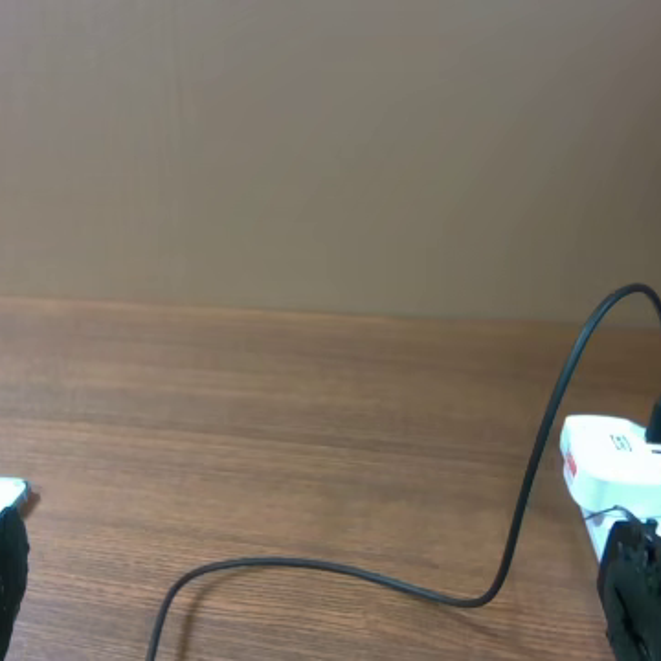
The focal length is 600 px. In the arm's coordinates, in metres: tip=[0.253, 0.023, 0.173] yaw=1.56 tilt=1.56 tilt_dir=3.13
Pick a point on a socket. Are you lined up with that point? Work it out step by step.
Socket: at (638, 467)
Where the gripper would land if it went straight down: below the image
Gap right in the image ≈ 0.176 m
Gap up in the image ≈ 0.190 m
Image right, in the arm's axes = (cos(yaw), sin(yaw)) = (cos(1.56), sin(1.56)) = (0.011, 1.000)
Image up, in the arm's axes = (-sin(yaw), cos(yaw)) = (-1.000, 0.011)
Move = gap right · image right + gap up · image up = 0.176 · (0.011, 1.000) + 0.190 · (-1.000, 0.011) = (-0.188, 0.178) m
New position = tip + move = (0.253, 0.023) + (-0.188, 0.178) = (0.065, 0.201) m
Distance to move = √((-0.188)² + 0.178²) = 0.259 m
Lined up (within 0.02 m)? 0.259 ≥ 0.02, so no
